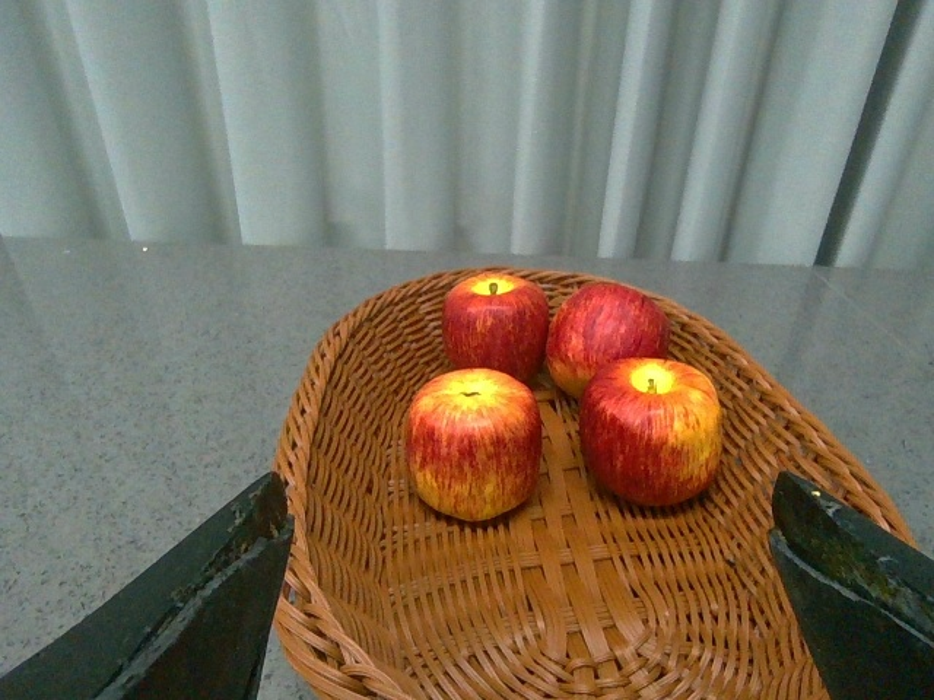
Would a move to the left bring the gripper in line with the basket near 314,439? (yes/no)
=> yes
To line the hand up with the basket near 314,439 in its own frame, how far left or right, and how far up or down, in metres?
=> left 0.076 metres, down 0.090 metres
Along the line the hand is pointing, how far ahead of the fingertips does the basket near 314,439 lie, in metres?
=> about 0.127 metres
